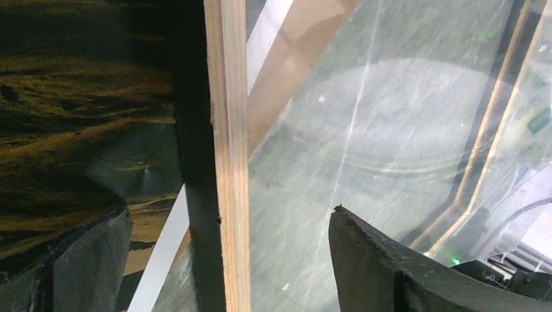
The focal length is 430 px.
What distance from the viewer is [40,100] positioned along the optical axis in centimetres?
11.1

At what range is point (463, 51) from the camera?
12.44 inches

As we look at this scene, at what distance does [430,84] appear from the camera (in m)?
0.30

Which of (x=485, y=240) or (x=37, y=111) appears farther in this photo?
(x=485, y=240)

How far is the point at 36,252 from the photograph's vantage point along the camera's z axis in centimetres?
9.3

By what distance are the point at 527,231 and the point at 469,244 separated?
0.29 metres

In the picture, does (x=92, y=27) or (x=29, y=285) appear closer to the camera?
(x=29, y=285)

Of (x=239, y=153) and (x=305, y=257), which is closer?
(x=239, y=153)

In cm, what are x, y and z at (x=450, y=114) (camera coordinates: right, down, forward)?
(14.0, -3.4, 35.3)

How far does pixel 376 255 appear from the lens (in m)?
0.10

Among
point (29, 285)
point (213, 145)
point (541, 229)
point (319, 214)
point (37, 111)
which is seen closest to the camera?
point (29, 285)

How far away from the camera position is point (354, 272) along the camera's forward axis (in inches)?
4.51

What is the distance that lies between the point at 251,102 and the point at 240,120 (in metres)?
0.03

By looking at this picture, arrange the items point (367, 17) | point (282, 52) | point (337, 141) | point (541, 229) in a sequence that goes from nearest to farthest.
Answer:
point (282, 52)
point (367, 17)
point (337, 141)
point (541, 229)

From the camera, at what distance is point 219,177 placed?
0.486 feet

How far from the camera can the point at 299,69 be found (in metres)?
0.18

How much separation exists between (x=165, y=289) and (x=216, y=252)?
0.04m

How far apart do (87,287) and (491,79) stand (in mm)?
387

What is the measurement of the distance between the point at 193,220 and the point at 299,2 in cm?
9.6

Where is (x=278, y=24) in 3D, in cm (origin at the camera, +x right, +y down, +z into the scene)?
(0.1, -5.0, 16.1)

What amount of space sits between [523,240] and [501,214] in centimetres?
22.2

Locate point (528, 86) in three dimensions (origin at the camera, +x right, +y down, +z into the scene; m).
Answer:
(0.280, -0.077, 0.492)

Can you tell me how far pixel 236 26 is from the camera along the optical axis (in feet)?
0.41
